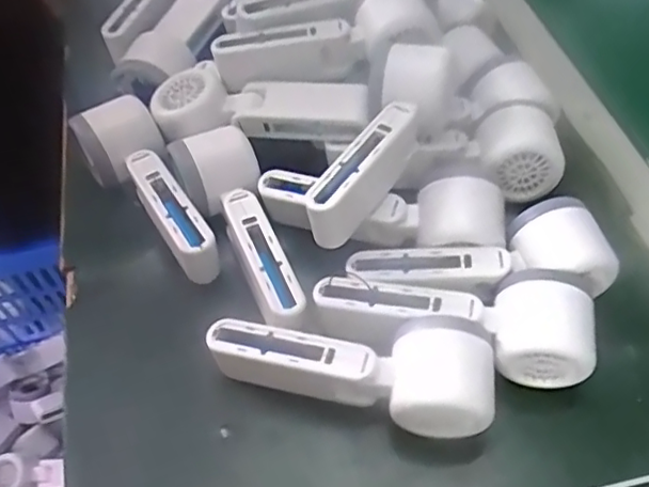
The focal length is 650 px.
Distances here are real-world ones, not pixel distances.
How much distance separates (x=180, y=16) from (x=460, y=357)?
14.93 inches

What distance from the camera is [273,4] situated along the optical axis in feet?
1.564

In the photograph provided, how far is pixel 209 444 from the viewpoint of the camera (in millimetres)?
386

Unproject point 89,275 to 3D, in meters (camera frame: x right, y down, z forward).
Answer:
(-0.161, 0.022, 0.453)

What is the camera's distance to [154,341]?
426mm

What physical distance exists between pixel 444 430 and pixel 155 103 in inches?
12.03

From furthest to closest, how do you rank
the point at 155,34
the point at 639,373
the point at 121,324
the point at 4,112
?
the point at 4,112
the point at 155,34
the point at 121,324
the point at 639,373

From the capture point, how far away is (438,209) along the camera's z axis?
0.414 meters

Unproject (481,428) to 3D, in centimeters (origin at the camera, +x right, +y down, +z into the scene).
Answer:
(8.8, 10.3, 35.9)

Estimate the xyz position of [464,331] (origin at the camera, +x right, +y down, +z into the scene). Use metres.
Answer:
(0.078, 0.049, 0.356)

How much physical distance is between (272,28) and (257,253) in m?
0.169

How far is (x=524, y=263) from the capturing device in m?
0.394

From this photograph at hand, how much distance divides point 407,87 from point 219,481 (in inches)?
10.88

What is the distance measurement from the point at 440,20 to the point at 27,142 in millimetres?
446

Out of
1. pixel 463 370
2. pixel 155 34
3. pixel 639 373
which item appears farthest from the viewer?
pixel 155 34

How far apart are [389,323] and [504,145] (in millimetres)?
148

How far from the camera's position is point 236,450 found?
1.267 ft

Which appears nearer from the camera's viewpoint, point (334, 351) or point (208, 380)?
point (334, 351)

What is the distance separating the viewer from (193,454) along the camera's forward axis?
38.3 centimetres

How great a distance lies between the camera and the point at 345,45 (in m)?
0.474

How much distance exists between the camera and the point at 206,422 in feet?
1.285

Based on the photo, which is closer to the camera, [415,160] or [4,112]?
[415,160]

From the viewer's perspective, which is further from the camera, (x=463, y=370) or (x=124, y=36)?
(x=124, y=36)
